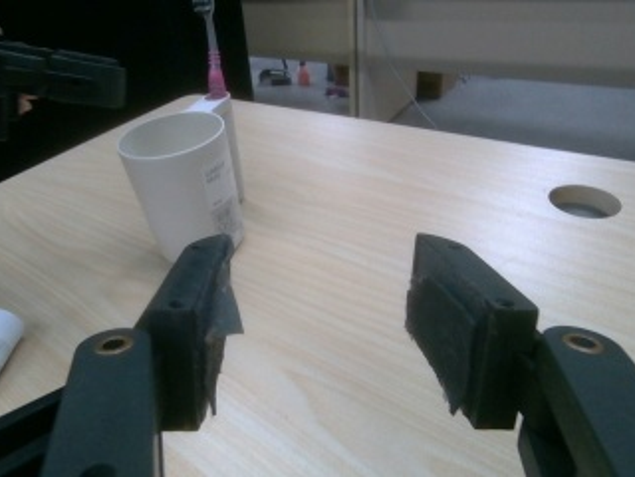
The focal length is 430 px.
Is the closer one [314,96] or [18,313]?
[18,313]

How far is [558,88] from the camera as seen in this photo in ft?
7.118

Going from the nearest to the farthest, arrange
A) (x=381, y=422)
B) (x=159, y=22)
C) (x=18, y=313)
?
1. (x=381, y=422)
2. (x=18, y=313)
3. (x=159, y=22)

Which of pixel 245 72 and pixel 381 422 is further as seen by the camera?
pixel 245 72

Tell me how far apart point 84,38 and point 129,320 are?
39.10 inches

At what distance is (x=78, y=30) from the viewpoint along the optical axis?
979 millimetres

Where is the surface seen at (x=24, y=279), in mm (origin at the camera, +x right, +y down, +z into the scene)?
(-236, 33, 328)

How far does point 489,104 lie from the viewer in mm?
2080

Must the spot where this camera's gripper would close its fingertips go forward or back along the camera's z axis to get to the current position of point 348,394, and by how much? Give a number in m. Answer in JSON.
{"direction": "forward", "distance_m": 0.121}

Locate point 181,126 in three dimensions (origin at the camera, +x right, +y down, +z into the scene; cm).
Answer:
(-10.3, -8.5, 31.9)

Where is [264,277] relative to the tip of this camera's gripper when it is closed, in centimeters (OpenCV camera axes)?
(-3.8, 2.2, 20.0)

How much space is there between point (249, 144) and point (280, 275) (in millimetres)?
236

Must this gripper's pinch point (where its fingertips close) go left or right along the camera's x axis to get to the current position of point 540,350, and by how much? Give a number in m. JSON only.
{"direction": "right", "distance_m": 0.035}

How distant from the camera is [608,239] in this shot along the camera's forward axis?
0.321 meters

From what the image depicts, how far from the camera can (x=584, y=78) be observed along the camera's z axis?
1.367 metres

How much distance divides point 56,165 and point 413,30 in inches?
54.90

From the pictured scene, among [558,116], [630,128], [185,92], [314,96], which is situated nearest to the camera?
[185,92]

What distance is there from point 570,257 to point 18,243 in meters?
0.447

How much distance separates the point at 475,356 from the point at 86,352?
0.208 ft

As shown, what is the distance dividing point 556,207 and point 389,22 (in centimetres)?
141.2

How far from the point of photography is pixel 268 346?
26.2cm

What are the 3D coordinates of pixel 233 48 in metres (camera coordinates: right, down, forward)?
(-0.275, -0.615, 1.378)

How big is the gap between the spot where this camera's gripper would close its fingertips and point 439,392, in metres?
0.154

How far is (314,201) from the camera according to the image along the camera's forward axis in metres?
0.388

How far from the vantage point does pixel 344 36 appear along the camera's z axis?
162.5cm

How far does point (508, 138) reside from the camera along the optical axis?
1.789 metres
